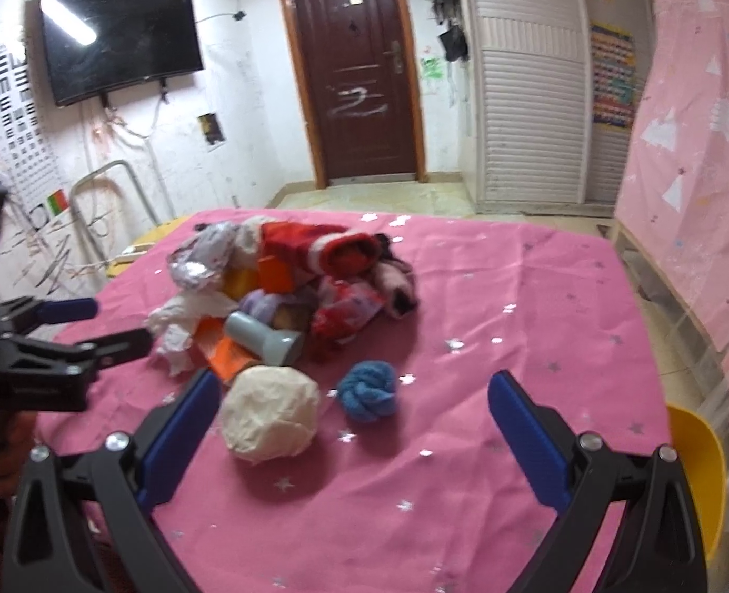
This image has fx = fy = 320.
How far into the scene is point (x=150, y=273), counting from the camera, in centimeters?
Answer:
About 33.9 centimeters.
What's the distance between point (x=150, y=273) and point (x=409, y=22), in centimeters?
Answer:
About 235.3 centimeters.
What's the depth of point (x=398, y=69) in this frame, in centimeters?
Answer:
About 193.4 centimeters.
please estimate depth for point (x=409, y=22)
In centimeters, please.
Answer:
About 164.1 centimeters.
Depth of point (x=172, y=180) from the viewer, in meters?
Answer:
About 1.258 meters.
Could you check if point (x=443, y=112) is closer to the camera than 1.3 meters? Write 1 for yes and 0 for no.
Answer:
0
